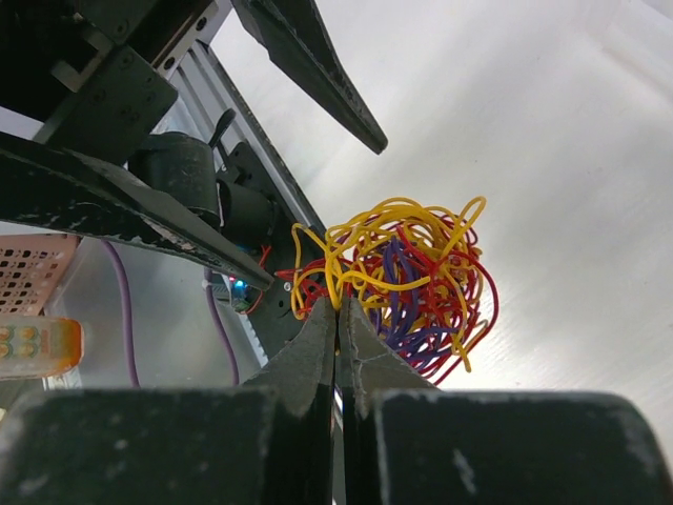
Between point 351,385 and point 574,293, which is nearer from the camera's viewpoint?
point 351,385

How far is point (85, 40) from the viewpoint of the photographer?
0.448 feet

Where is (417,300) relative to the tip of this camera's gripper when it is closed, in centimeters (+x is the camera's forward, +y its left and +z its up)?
(1.2, -2.9, 0.0)

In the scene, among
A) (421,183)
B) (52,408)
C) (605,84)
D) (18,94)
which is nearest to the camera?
(52,408)

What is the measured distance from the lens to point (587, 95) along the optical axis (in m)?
0.293

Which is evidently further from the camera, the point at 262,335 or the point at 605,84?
the point at 262,335

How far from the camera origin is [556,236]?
0.961 feet

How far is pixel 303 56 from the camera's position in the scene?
0.147m

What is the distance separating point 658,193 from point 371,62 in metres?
0.257

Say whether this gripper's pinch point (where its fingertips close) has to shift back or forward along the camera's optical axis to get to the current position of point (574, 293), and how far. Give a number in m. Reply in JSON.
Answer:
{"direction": "forward", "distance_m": 0.132}

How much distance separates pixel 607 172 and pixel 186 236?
0.841 feet

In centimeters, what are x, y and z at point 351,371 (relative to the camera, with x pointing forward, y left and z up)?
(8.5, -0.3, -2.2)

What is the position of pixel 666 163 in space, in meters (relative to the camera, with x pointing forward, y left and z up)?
(0.261, -0.193, 0.052)

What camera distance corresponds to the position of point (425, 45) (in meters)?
0.378

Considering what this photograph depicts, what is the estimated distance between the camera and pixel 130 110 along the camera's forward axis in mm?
166

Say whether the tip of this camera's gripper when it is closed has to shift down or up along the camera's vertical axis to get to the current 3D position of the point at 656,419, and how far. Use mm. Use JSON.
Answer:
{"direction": "down", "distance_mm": 75}

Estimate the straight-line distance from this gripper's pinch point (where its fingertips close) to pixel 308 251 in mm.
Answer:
273

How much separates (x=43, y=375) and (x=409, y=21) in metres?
0.653

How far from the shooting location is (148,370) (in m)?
0.562

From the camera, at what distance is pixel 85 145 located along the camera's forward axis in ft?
0.521

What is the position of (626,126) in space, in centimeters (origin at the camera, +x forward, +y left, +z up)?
(27.6, -17.9, 7.8)

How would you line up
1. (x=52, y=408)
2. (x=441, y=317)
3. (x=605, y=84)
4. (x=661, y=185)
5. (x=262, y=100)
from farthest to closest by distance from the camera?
(x=262, y=100)
(x=605, y=84)
(x=661, y=185)
(x=441, y=317)
(x=52, y=408)

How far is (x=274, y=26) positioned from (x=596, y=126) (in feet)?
0.779

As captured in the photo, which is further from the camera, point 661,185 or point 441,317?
point 661,185

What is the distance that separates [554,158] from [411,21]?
0.182 m

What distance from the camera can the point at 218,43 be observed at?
574 millimetres

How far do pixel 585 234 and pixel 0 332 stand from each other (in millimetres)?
680
